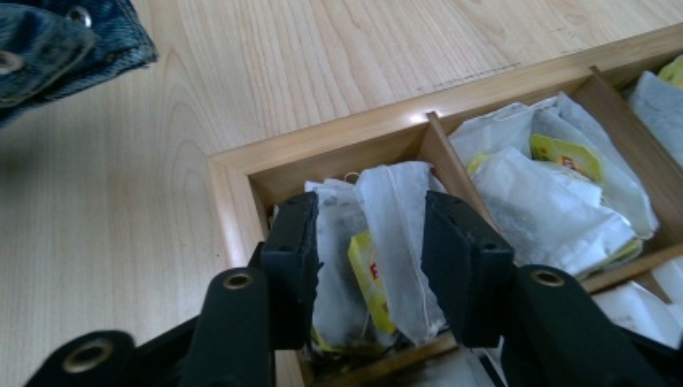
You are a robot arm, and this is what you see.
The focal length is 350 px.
Tell me how far into the scene the point at (89, 189) sits, measured from the camera. I need it in meters. No need to be exact. Leave out the unit.
=> 0.19
Compute the norm of the vector from the point at (237, 208) to the point at (656, 37). I need it in meters. No need to be exact. Leave out the unit.
=> 0.18
Depth to the point at (656, 37), please. I need it in meters. No need to be exact. Leave out the unit.
=> 0.14
Measured from the camera, is the point at (290, 157) farther than the point at (129, 245)?
=> no
What depth does the camera see the point at (459, 142) at? I need it in meters. No need to be exact. Leave out the unit.
=> 0.14
The point at (459, 142) from the point at (129, 245), distance? I need it in meters. No need to be exact. Leave out the unit.
=> 0.17
How far is the point at (89, 189) from the point at (448, 118)? I need it in meters. No need to be exact. Leave out the unit.
=> 0.19
